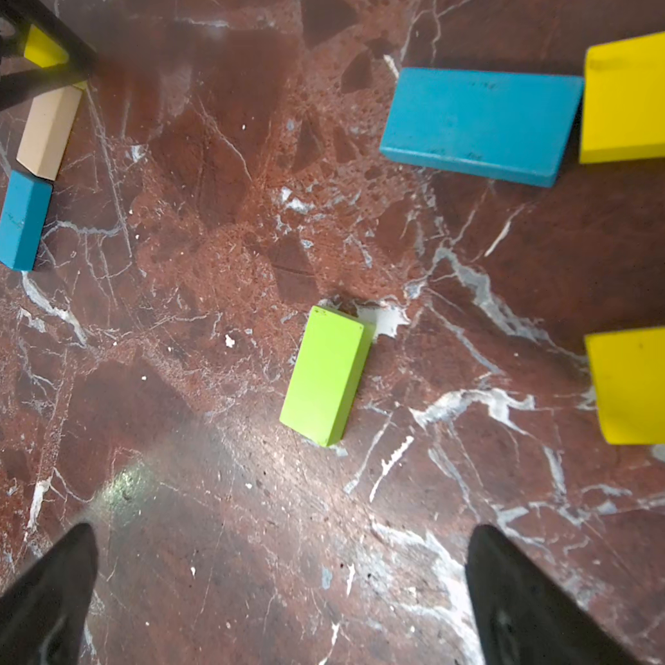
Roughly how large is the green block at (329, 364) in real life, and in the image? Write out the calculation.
True span ≈ 5.0 cm
Edges: (308, 437), (344, 314)
Span in the image = sqrt((344 - 308)^2 + (437 - 314)^2) = 128 px
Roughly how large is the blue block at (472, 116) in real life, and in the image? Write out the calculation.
True span ≈ 5.9 cm
Edges: (392, 103), (568, 133)
Span in the image = sqrt((568 - 392)^2 + (133 - 103)^2) = 179 px
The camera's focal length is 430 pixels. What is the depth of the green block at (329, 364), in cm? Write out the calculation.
Distance = focal length * true span / span in the image = 430 * 5.0 / 128 = 16.8 cm
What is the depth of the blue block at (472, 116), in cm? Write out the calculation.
Distance = focal length * true span / span in the image = 430 * 5.9 / 179 = 14.2 cm
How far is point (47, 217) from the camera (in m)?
0.303
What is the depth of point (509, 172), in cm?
14.5
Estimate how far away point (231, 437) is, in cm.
21.7
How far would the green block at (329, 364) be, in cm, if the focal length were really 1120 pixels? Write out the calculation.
Distance = focal length * true span / span in the image = 1120 * 5.0 / 128 = 43.8 cm
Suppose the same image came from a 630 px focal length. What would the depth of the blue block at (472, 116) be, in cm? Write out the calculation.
Distance = focal length * true span / span in the image = 630 * 5.9 / 179 = 20.8 cm
